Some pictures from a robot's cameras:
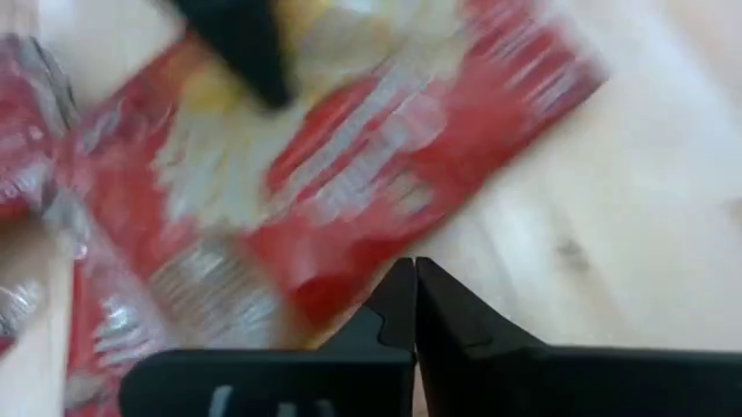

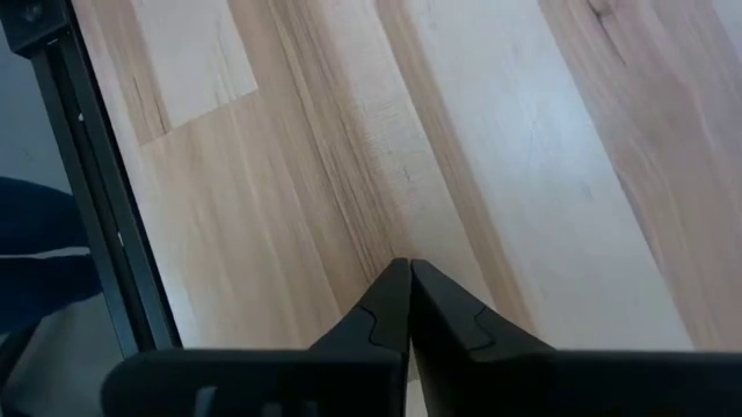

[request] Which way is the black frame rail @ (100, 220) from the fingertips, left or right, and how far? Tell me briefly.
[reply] 4.3 inches to the left, more or less.
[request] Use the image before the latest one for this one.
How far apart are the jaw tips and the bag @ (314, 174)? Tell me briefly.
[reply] My estimate: 2.1 inches.
